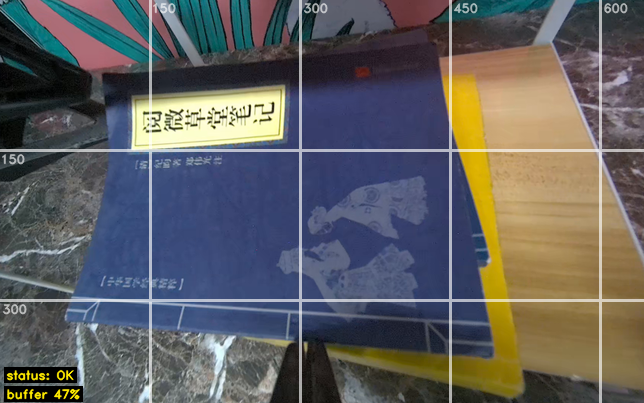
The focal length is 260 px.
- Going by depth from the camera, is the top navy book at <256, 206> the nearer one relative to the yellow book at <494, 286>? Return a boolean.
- false
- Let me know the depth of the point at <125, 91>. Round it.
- 14 centimetres
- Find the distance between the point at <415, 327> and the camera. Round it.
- 9 centimetres
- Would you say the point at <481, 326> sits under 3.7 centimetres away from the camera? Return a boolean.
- false
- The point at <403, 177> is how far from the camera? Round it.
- 12 centimetres
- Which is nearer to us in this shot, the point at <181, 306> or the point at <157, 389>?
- the point at <181, 306>
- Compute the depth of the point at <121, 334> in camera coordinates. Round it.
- 19 centimetres
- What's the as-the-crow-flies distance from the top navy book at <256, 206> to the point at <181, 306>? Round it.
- 5 centimetres
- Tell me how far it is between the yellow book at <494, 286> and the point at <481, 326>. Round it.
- 2 centimetres
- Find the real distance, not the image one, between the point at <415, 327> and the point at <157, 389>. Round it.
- 19 centimetres
